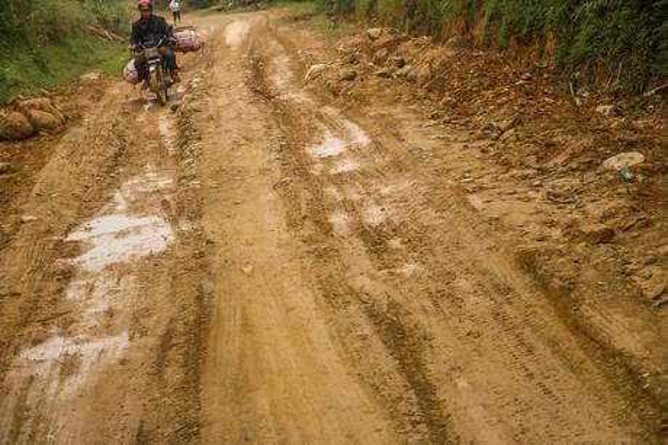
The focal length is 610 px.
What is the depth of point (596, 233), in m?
5.059
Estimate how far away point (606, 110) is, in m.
7.357
